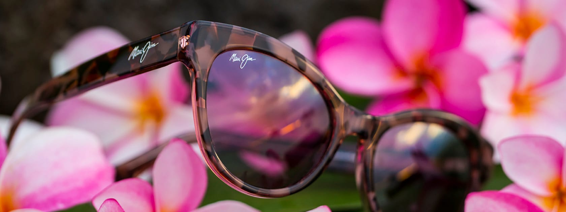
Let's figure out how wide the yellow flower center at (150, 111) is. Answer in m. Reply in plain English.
My estimate is 0.017m.
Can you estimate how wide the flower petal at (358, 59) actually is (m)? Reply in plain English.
Around 0.027m across.
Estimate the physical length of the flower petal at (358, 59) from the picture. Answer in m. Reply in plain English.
I'd put the flower petal at (358, 59) at 0.039m.
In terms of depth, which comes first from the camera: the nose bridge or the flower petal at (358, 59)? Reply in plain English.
It's the nose bridge.
